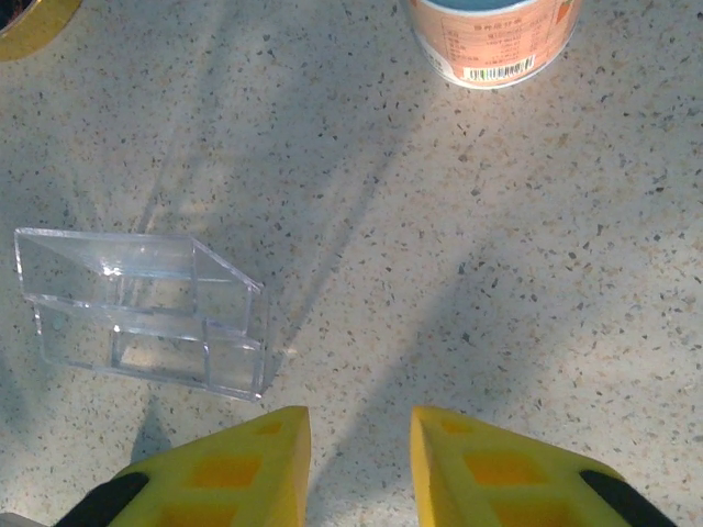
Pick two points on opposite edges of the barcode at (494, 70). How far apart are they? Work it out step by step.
Actual span ≈ 2.9 cm
Opposite edges: (465, 76), (533, 64)
Apparent span = √((533 - 465)² + (76 - 64)²) = 69 px
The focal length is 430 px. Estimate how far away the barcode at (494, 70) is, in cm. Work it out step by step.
Distance = focal length · actual span / apparent span = 430 · 2.9 / 69 = 18.1 cm
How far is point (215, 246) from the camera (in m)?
0.243
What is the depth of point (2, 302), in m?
0.293
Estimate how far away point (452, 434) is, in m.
0.075
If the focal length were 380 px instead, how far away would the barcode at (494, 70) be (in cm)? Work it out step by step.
Distance = focal length · actual span / apparent span = 380 · 2.9 / 69 = 16.0 cm
